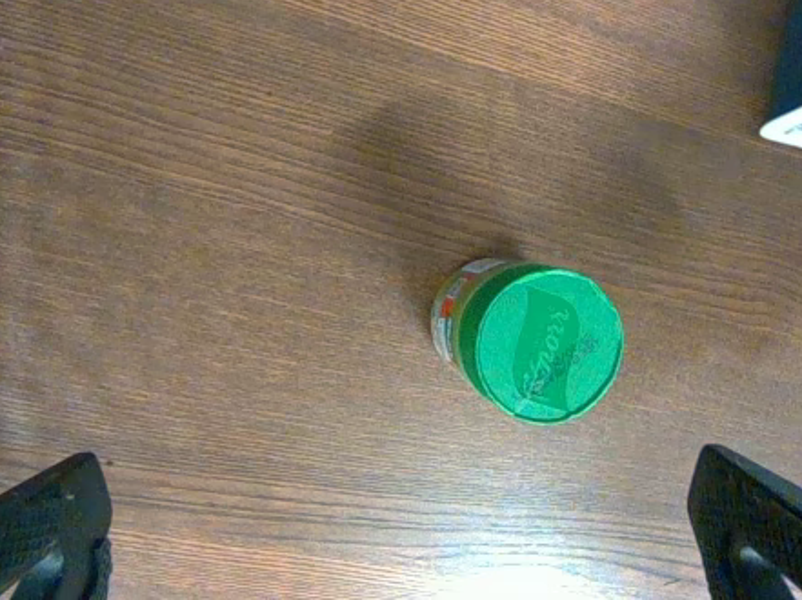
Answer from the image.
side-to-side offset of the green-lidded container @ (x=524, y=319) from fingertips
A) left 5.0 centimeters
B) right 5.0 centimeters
B

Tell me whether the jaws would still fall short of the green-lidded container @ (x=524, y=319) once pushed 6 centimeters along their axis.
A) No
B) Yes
B

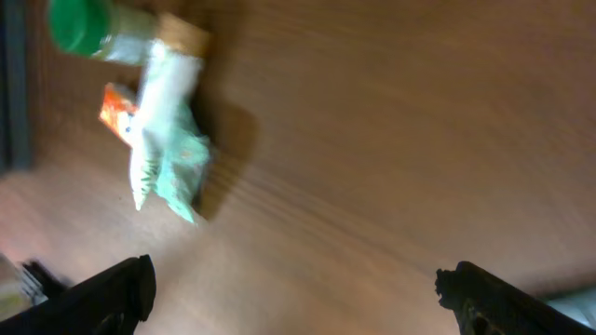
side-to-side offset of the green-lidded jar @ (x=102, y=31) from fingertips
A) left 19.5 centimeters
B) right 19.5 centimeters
A

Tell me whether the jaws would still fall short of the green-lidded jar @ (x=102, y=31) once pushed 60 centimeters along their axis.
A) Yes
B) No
B

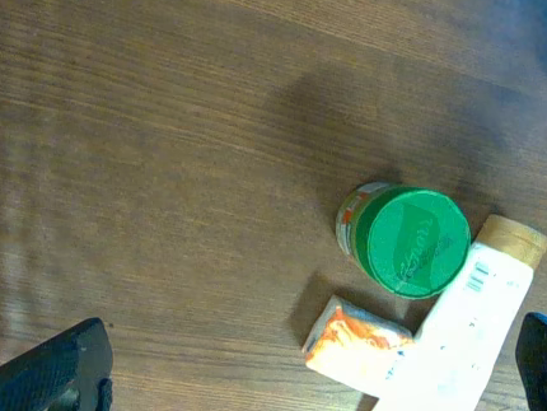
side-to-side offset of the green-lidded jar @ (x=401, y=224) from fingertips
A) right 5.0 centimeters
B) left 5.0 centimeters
A

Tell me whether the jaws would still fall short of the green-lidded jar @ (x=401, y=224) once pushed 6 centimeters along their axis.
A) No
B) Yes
B

